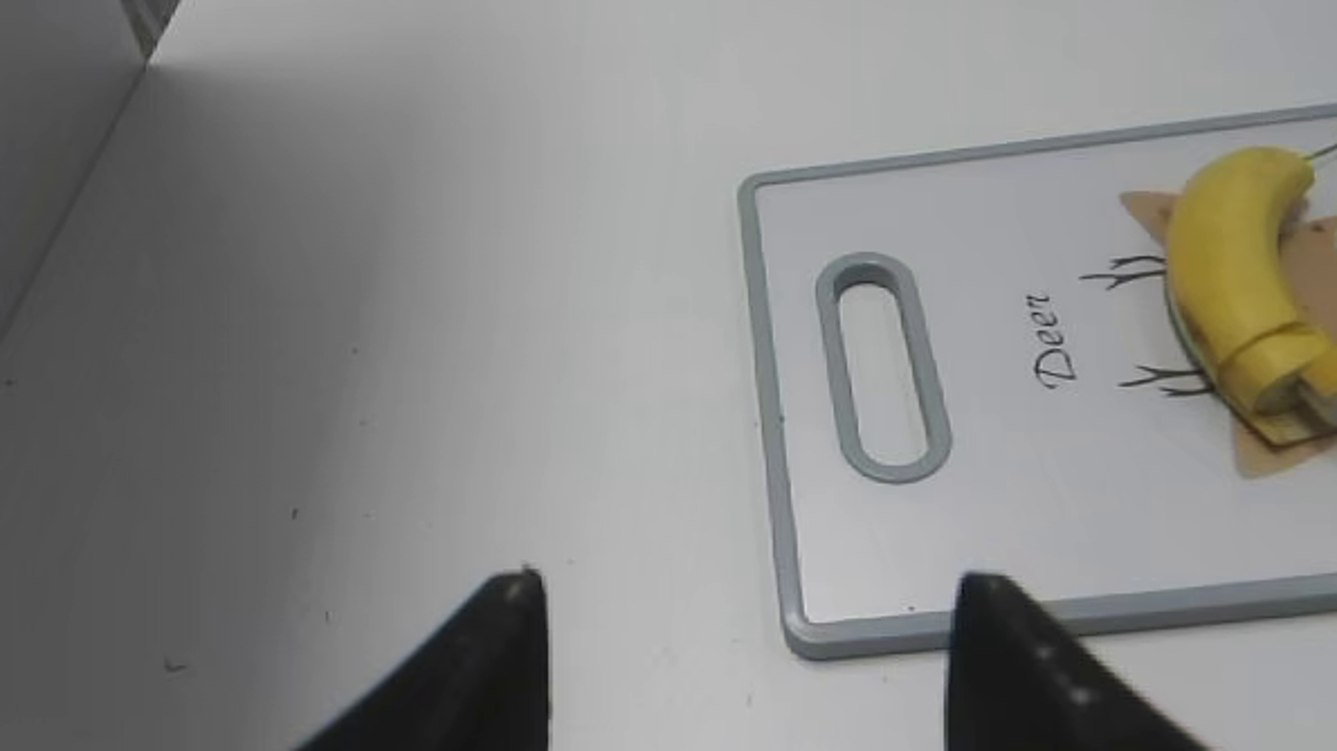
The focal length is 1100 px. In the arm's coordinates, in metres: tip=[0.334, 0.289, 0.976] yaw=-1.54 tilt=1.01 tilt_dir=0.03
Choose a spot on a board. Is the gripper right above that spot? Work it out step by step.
Board: at (1079, 556)
Going straight down, the gripper lands: below the image
Gap right in the image ≈ 0.114 m
Gap up in the image ≈ 0.124 m
Image right, in the arm's axes = (cos(yaw), sin(yaw)) = (cos(-1.54), sin(-1.54)) = (0.031, -1.000)
Image up, in the arm's axes = (-sin(yaw), cos(yaw)) = (1.000, 0.031)
Move = gap right × image right + gap up × image up = 0.114 × (0.031, -1.000) + 0.124 × (1.000, 0.031) = (0.128, -0.110) m
Target = tip + move = (0.334, 0.289) + (0.128, -0.110) = (0.462, 0.179) m
Length of the move = √(0.128² + (-0.110)²) = 0.169 m
Lined up (within 0.02 m)? 0.169 ≥ 0.02, so no
